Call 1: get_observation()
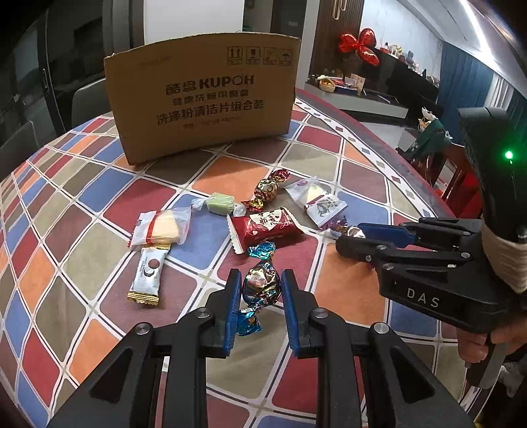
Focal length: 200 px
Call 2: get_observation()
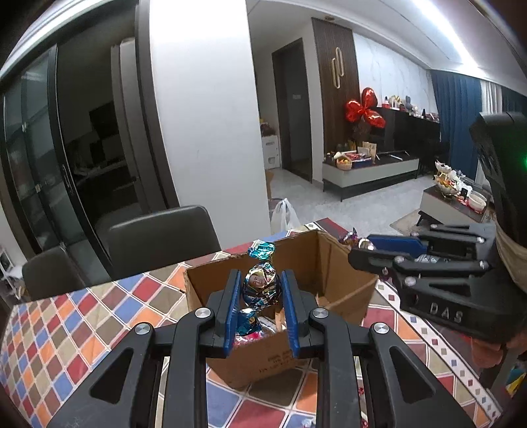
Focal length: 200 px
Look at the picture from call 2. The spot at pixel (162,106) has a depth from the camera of 88.5 cm.
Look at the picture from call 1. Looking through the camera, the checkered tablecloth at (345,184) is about 22.7 cm away.
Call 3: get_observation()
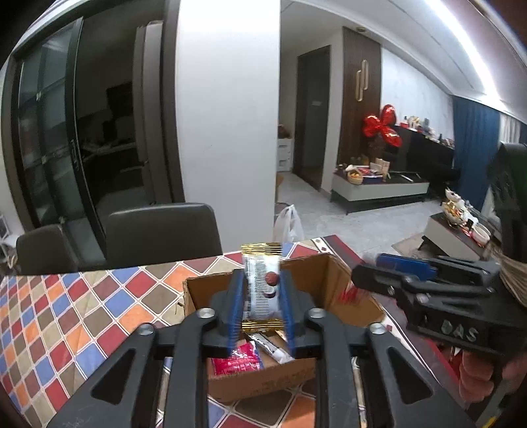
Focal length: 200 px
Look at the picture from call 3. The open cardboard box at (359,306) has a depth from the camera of 24.9 cm.
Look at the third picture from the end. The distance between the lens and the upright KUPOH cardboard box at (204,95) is 18.9 cm.
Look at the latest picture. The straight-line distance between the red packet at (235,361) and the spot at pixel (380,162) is 262.5 cm.
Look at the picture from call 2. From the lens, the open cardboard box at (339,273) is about 30.8 cm away.
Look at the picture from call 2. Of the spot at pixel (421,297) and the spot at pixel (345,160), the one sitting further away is the spot at pixel (345,160).
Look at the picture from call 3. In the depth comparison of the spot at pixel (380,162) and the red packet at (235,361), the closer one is the red packet at (235,361).
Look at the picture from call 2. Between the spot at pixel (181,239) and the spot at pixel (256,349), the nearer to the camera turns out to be the spot at pixel (256,349).
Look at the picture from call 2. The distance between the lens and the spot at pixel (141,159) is 113.0 cm.
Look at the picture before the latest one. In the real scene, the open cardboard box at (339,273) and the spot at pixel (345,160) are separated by 204.3 cm, point to point.
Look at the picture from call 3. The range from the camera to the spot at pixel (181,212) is 54.3 cm.
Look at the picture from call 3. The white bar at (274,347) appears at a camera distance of 29.1 cm.
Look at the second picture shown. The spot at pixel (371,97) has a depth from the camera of 196.3 cm.
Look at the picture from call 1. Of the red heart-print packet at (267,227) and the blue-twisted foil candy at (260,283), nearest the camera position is the blue-twisted foil candy.
